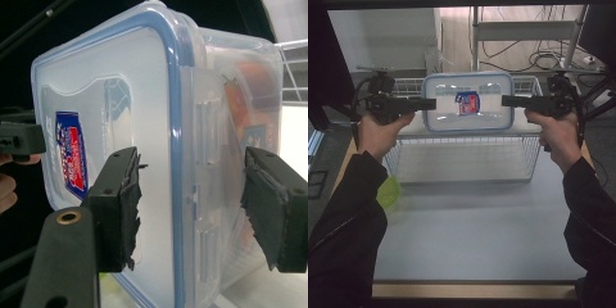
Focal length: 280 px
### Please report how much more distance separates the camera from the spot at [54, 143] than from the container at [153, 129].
approximately 14 centimetres

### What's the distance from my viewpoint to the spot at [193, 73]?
approximately 9 centimetres

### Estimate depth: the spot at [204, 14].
approximately 128 centimetres

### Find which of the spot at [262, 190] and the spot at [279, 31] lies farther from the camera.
the spot at [279, 31]

